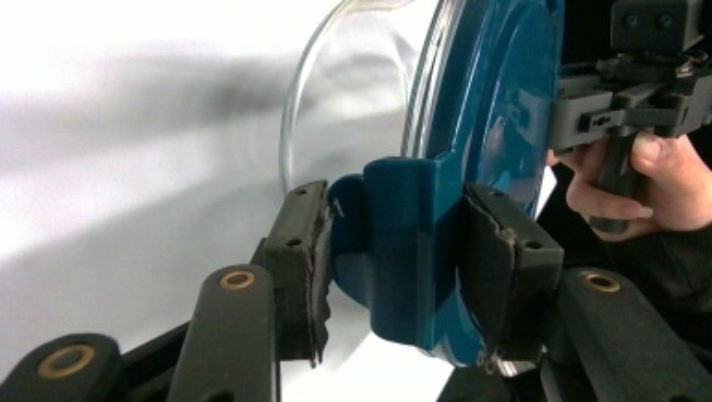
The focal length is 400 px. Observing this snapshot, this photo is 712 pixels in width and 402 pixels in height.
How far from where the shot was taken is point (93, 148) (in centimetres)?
14.5

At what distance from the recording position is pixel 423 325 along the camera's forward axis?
0.328ft

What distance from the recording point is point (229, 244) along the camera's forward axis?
16.8cm

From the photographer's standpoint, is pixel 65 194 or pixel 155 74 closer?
pixel 65 194

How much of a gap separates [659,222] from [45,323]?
1.093ft

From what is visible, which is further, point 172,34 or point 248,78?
point 248,78

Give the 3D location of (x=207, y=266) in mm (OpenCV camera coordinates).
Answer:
(-59, 26, 158)

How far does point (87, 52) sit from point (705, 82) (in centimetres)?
28.9

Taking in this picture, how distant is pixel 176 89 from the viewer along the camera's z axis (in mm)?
178

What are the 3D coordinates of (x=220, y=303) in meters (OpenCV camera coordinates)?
(-0.021, 0.016, 0.062)

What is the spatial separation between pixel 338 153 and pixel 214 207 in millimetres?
89

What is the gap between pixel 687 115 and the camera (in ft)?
0.642

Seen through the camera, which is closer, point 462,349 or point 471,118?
point 471,118

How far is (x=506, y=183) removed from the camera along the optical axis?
0.565 ft

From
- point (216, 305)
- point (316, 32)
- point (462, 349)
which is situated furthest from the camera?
point (316, 32)

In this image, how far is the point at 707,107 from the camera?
0.699ft

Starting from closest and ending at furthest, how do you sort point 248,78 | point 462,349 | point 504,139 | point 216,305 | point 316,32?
1. point 216,305
2. point 462,349
3. point 504,139
4. point 248,78
5. point 316,32

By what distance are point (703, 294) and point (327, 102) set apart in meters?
0.292

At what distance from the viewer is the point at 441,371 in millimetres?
229

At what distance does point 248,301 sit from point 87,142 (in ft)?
0.394

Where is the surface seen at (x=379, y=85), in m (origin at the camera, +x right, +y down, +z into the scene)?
(0.016, -0.079, 0.273)

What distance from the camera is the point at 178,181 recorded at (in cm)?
16.3

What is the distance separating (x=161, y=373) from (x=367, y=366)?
5.73 inches
